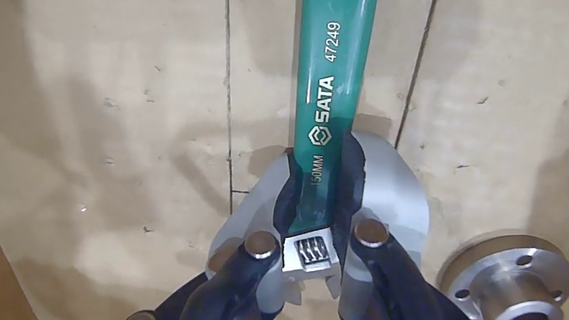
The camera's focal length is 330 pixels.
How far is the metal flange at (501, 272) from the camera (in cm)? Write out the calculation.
Real span ~ 4.8 cm
Endpoints: (464, 244), (562, 319)
Span in the image = sqrt((562 - 464)**2 + (319 - 244)**2) = 123 px
Depth = focal length * real span / span in the image = 330 * 4.8 / 123 = 12.9 cm
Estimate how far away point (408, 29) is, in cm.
10.1
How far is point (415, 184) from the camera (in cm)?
10.2
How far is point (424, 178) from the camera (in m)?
0.127
